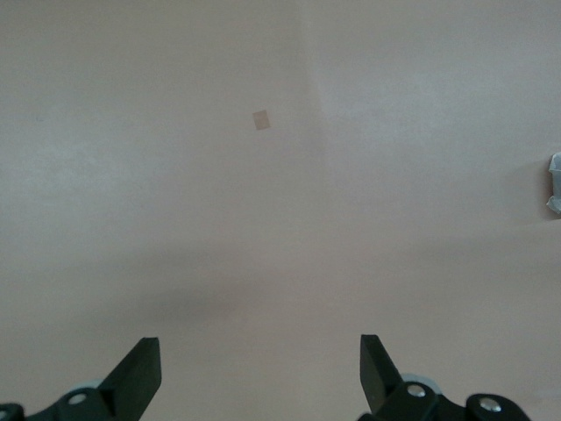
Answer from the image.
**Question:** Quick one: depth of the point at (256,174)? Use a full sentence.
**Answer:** From the viewpoint of this photo, the point at (256,174) is 578 millimetres away.

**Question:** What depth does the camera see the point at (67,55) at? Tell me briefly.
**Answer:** The depth at the point at (67,55) is 555 millimetres.

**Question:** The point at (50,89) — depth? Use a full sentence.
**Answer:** From the lens, the point at (50,89) is about 561 millimetres away.

